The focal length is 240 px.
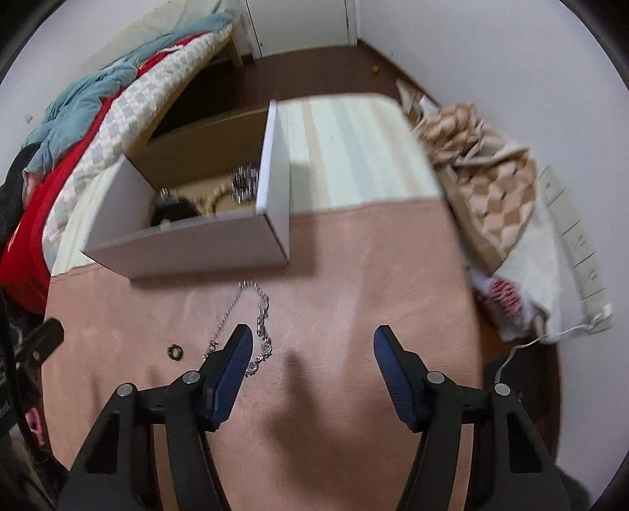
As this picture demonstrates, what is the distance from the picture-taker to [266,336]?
0.166 metres

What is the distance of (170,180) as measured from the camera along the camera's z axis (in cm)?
23.2

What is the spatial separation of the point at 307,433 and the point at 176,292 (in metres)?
0.156

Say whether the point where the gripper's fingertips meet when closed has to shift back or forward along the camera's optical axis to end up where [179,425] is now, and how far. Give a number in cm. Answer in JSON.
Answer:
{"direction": "back", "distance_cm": 7.8}

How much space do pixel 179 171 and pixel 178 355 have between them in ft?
0.621

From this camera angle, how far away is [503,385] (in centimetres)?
6.1

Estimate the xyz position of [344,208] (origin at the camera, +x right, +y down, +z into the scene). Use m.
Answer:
(0.027, -0.050, 0.201)

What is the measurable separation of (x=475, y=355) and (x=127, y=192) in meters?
0.354

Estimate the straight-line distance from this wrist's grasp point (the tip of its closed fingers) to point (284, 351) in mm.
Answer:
44

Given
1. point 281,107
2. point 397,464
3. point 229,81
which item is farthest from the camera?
point 229,81

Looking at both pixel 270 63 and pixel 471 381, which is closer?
pixel 471 381

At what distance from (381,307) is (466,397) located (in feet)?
0.336

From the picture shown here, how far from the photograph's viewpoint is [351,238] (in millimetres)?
189

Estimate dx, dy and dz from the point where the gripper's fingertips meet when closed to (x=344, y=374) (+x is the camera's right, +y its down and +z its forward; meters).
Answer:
(0.020, 0.035, 0.021)

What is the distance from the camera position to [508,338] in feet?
1.560

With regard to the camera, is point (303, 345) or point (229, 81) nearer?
point (303, 345)

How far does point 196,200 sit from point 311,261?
0.470ft

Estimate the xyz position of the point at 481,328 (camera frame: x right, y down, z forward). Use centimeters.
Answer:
(45.5, 16.5, 52.4)

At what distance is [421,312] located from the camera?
16.0 centimetres

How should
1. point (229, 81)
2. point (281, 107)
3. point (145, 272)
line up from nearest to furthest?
1. point (145, 272)
2. point (281, 107)
3. point (229, 81)

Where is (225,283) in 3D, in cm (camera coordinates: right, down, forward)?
(-7.0, 1.3, 18.7)

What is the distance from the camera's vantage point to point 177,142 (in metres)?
0.188

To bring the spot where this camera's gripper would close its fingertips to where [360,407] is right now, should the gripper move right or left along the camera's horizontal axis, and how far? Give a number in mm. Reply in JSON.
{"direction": "right", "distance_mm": 31}

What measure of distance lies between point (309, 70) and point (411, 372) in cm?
177.5

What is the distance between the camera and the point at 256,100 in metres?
1.112

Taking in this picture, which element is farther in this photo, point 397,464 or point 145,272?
point 145,272

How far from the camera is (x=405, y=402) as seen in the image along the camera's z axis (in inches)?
2.80
